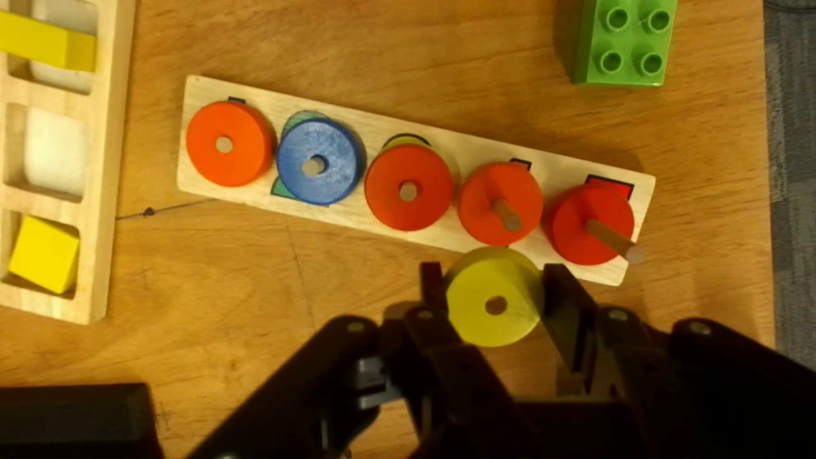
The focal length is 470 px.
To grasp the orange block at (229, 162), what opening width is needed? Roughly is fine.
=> roughly 0.04 m
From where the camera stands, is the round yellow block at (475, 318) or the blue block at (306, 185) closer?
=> the round yellow block
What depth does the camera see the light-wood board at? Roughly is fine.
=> roughly 0.22 m
